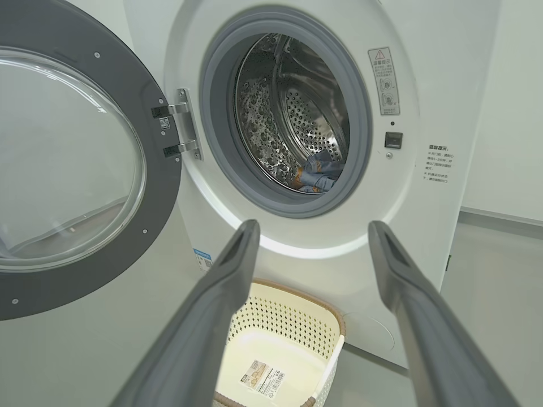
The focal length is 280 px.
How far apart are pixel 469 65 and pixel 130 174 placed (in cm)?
50.7

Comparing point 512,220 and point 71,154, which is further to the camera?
point 512,220

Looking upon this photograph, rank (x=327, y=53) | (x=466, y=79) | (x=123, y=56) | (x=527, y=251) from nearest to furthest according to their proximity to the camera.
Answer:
(x=466, y=79) → (x=327, y=53) → (x=123, y=56) → (x=527, y=251)

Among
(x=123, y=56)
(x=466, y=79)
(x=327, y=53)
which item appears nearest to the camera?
(x=466, y=79)

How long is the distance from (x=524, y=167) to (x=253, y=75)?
88.6 centimetres

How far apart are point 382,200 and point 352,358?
0.382m

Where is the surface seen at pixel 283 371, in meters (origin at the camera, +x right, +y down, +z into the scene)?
(0.022, 0.352, 0.556)

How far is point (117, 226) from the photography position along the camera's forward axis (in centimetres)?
50.1

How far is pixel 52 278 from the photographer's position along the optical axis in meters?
0.463

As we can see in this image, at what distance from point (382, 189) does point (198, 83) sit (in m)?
0.367

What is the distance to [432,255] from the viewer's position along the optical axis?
0.371 metres

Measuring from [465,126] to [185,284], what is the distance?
799mm

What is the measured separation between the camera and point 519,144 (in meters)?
0.805

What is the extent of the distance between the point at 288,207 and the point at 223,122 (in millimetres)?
216

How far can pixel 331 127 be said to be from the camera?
807 millimetres

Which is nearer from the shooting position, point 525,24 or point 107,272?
point 107,272

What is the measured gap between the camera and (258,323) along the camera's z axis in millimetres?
660

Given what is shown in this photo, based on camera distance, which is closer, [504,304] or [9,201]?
[9,201]

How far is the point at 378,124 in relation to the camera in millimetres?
367

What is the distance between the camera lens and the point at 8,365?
25.95 inches

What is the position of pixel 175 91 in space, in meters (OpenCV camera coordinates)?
(-0.176, -0.206, 0.558)

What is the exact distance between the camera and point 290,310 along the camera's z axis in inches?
23.36

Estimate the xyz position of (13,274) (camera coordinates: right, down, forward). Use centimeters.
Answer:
(-36.8, 10.2, 42.3)
